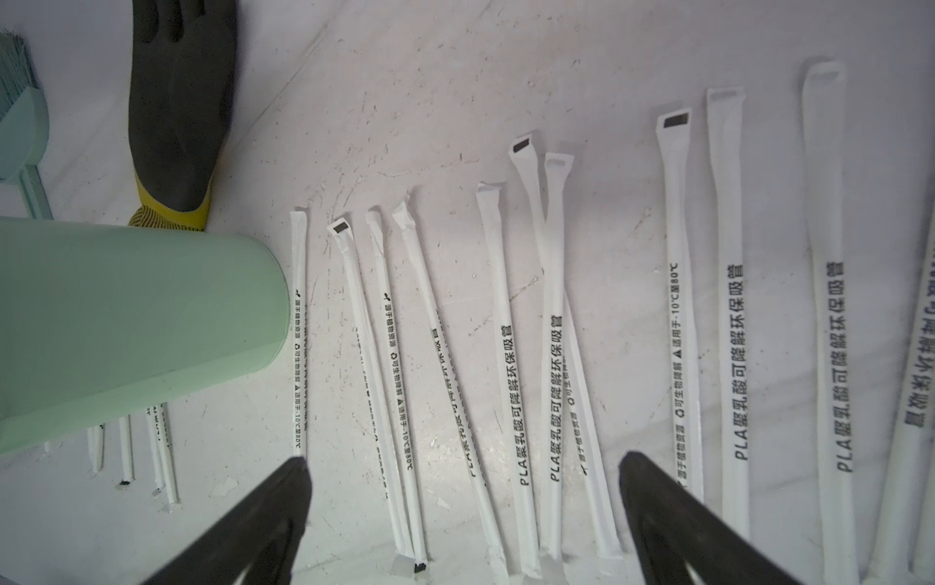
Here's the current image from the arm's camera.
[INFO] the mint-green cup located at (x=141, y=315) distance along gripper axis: 0.077 m
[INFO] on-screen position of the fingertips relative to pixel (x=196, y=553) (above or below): above
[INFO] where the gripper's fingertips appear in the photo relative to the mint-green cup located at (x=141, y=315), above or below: below
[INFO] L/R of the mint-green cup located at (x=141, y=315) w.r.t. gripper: left
